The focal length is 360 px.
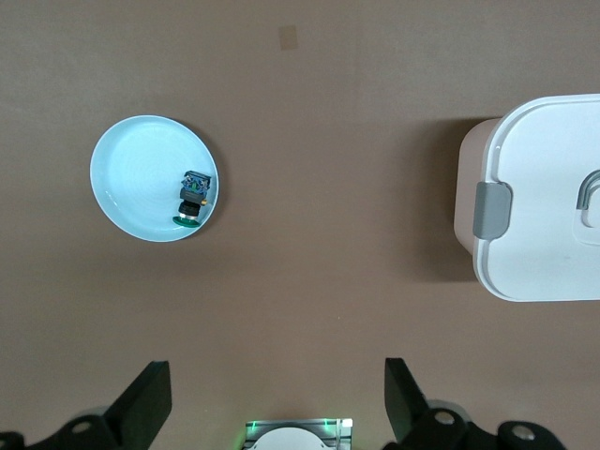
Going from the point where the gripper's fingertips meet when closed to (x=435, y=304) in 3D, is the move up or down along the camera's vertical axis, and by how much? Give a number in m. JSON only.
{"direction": "down", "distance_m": 0.063}

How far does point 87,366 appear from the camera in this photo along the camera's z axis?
0.63 meters

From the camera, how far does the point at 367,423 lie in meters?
0.67

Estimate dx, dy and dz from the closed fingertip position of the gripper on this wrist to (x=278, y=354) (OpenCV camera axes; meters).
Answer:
(-0.032, 0.156, 0.467)

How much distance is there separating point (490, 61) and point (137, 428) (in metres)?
0.58

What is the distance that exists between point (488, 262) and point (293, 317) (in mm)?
320

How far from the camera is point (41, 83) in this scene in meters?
0.51

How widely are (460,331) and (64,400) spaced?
718mm

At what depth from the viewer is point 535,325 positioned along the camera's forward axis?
24.37 inches

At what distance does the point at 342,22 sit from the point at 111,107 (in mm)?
346

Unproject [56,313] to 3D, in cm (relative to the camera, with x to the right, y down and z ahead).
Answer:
(-41.4, 14.2, 60.6)

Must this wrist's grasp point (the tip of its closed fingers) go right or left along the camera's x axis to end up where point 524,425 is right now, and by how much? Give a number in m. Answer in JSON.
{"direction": "right", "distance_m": 0.070}

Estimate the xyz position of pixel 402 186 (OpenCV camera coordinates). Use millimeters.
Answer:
(151, -65, 551)

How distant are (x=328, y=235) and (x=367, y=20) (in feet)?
1.01

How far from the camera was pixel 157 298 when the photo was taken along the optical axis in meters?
0.60

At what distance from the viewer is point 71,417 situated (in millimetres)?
664

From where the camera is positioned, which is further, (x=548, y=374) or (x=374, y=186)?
(x=548, y=374)

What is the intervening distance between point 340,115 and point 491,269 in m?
0.29

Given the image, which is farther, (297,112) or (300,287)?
(300,287)

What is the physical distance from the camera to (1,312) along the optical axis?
23.78 inches

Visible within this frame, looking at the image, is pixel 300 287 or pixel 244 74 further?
pixel 300 287

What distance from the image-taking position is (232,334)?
24.36 inches

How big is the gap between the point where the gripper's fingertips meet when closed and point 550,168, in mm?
378

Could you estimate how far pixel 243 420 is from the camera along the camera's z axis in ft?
2.20

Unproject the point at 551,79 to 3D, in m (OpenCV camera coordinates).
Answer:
(0.352, -0.212, 0.510)
